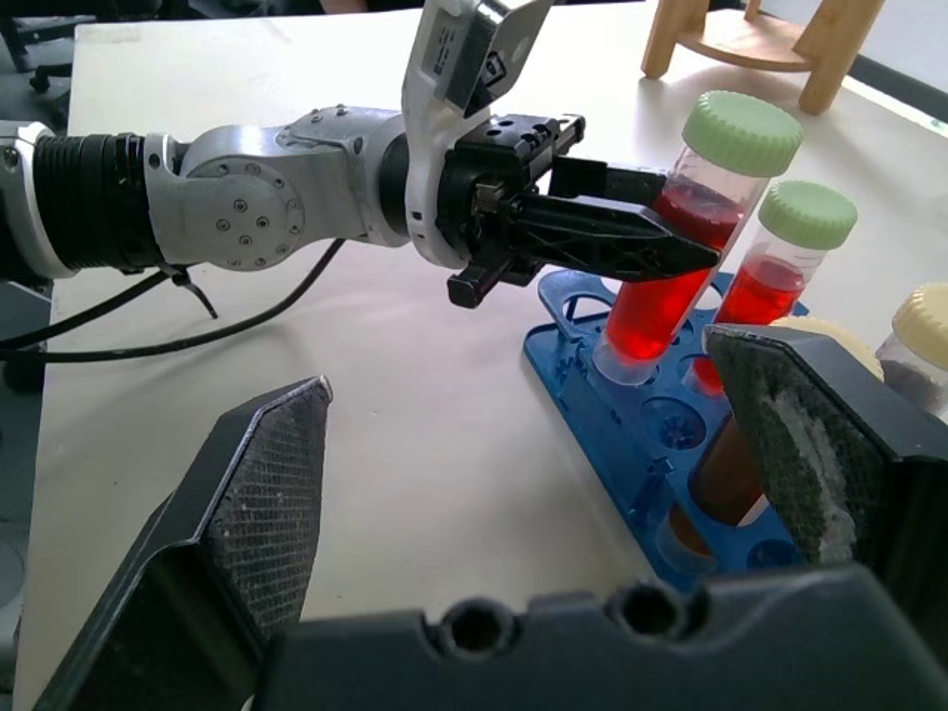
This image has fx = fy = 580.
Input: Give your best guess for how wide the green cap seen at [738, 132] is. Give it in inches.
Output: 1.3
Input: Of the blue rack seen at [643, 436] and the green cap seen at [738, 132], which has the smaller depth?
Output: green cap
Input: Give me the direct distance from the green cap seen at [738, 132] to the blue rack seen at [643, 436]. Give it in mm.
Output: 121
